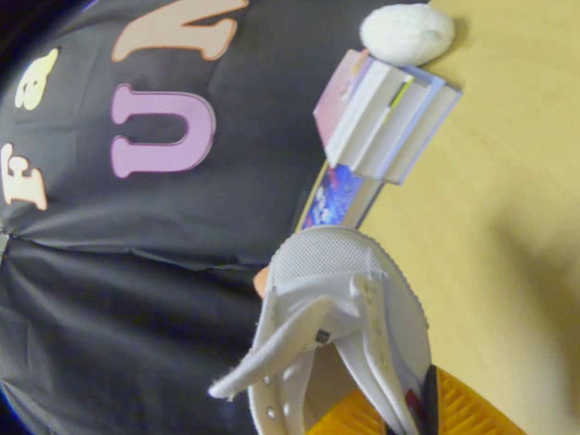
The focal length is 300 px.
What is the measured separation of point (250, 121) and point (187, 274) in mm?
587

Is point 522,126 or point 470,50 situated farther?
point 470,50

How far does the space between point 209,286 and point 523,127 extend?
97.9cm

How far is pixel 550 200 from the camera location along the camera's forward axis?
182 mm

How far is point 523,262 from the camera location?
0.649 feet

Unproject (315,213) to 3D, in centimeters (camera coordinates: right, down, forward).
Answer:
(5.0, -0.8, 58.8)

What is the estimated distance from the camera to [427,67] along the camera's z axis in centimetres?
37.6

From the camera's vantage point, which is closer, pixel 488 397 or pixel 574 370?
pixel 574 370

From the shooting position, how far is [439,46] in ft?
1.072

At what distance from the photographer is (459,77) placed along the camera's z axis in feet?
1.026

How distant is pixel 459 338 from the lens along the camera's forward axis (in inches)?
9.75

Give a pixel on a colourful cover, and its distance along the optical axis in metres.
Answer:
(334, 197), 0.517 metres

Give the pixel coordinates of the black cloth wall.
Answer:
[121, 285]

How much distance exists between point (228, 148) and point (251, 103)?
0.500ft

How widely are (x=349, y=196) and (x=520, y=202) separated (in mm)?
275

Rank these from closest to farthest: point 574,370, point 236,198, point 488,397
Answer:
point 574,370, point 488,397, point 236,198

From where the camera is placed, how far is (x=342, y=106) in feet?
1.354

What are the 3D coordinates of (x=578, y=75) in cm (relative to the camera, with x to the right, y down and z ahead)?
(23.4, -17.4, 15.8)

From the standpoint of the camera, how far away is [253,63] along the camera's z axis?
25.00 inches
